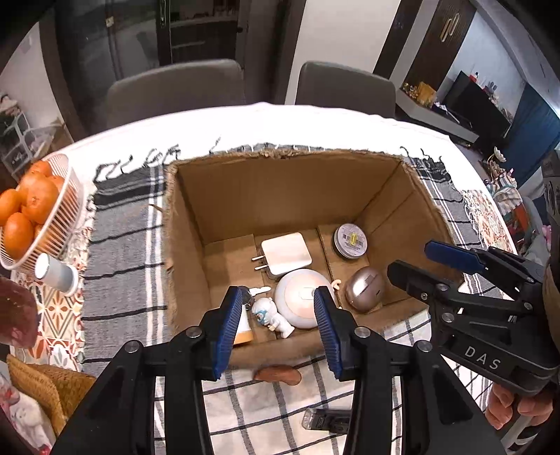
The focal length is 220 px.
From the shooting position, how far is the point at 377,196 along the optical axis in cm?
25.6

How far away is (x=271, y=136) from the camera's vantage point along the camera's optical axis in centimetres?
41.4

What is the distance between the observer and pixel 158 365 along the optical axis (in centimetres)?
6.0

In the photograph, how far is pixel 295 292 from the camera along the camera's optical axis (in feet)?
0.76

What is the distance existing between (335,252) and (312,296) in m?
0.08

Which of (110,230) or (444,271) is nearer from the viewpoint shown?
(444,271)

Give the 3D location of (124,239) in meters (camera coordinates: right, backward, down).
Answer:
(-0.233, -0.261, 0.014)

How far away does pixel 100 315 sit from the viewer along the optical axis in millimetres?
199

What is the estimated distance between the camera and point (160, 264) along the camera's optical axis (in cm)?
25.4

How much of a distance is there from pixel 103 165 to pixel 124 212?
6.33 inches

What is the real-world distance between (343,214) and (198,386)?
0.27 meters

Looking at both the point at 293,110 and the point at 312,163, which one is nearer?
the point at 312,163

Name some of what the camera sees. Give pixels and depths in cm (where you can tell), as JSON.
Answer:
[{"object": "open cardboard box", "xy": [280, 153], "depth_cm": 17.0}, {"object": "white charger", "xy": [285, 253], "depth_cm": 25.7}, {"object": "round tin", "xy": [350, 241], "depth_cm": 27.8}, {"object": "cup", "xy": [56, 276]}, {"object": "small masked figurine", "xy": [271, 315], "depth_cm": 21.5}]

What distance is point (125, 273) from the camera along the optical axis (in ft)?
0.78

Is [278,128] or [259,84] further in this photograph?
[259,84]

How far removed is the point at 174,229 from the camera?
0.13 meters

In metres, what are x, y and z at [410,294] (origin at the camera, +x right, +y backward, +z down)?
(0.083, -0.114, 0.041)

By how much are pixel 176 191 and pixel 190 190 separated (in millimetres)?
30
